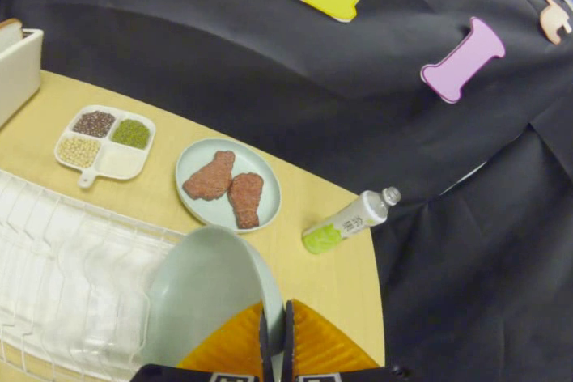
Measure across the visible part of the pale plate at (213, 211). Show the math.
Real size ≈ 21.7 cm
Opposite edges: (174, 170), (280, 199)
Size in the image = sqrt((280 - 174)^2 + (199 - 170)^2) = 110 px
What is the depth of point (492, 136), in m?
0.601
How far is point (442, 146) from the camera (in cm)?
66.5
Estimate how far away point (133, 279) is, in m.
0.306
